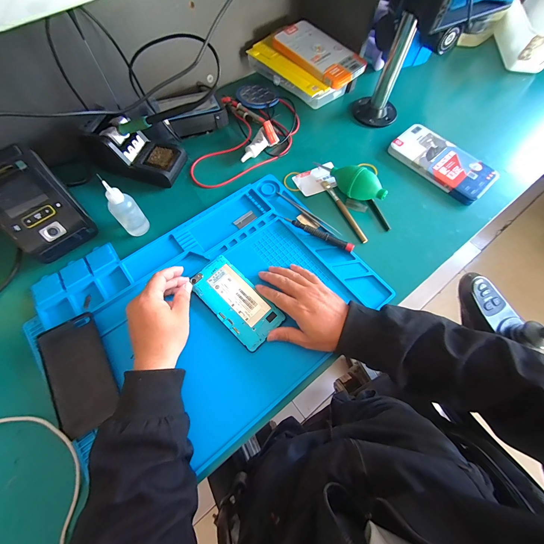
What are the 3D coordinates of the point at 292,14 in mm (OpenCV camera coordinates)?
(44, -562, 572)

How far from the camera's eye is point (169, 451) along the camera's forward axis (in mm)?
260

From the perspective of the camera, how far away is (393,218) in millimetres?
454

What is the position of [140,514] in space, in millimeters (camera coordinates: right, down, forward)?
(-117, 215, 233)

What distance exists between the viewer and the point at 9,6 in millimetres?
195

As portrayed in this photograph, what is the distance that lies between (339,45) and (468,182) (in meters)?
0.361

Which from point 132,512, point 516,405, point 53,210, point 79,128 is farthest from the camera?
point 79,128

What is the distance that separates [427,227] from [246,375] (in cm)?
38.7

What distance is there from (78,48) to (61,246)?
0.303 metres

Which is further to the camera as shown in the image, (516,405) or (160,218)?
(160,218)

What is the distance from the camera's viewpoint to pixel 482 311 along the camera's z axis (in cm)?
43.8

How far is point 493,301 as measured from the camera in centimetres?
44.3

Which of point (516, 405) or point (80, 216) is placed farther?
point (80, 216)

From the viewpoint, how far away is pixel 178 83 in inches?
20.83

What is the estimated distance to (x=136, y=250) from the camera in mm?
418

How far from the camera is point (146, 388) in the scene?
277mm

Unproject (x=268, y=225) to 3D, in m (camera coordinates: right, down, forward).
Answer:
(-0.006, -0.079, 0.443)

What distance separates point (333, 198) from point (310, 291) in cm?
20.1

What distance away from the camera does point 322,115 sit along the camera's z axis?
1.876 ft

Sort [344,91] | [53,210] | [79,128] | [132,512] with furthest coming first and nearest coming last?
[344,91], [79,128], [53,210], [132,512]

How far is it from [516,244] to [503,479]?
3.854ft

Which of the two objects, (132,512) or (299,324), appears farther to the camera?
(299,324)

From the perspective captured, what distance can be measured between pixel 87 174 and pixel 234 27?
0.401 metres
